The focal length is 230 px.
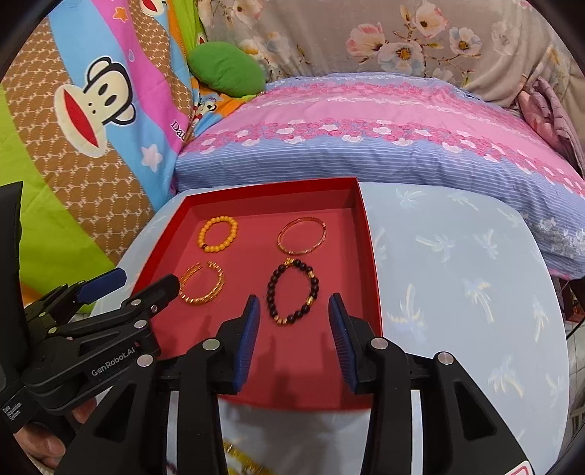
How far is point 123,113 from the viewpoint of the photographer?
28.9cm

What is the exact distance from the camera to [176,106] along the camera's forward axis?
0.456 metres

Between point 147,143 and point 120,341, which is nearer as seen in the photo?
point 120,341

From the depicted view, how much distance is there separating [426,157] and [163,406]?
41.8 centimetres

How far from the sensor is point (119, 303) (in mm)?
249

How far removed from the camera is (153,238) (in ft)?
1.091

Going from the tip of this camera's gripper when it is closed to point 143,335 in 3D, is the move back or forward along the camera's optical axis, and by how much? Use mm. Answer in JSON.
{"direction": "back", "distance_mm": 45}

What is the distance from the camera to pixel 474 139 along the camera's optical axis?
0.339m

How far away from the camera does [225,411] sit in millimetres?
152

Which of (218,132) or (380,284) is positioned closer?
(380,284)

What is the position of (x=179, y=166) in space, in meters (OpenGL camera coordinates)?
(-0.257, 0.179, -0.443)

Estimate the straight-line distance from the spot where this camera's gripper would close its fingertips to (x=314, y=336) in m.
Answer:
0.076

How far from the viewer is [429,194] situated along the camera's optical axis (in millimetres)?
285

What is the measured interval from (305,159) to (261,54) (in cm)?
84.9

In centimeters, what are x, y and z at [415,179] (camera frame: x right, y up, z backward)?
(20.6, 11.1, -33.1)

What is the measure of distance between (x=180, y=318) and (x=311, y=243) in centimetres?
17.4

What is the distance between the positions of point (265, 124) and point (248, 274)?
0.387m

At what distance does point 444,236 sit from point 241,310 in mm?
249

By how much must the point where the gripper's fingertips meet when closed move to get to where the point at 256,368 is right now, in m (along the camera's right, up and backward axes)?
(-0.033, -0.071, -0.047)

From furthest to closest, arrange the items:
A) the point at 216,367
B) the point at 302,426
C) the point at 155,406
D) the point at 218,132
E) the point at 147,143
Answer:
the point at 218,132 → the point at 147,143 → the point at 302,426 → the point at 216,367 → the point at 155,406

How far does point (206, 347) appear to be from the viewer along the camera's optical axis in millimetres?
75

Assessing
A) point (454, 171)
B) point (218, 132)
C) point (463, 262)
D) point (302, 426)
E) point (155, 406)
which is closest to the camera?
point (155, 406)

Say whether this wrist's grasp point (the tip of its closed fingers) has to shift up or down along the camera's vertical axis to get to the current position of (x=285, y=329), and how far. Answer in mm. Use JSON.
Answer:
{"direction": "down", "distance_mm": 40}

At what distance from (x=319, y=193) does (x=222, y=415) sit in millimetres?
267

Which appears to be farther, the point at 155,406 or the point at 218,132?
the point at 218,132

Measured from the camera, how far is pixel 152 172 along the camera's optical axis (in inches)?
14.86

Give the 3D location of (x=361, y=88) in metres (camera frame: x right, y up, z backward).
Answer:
(0.242, 0.562, -0.643)
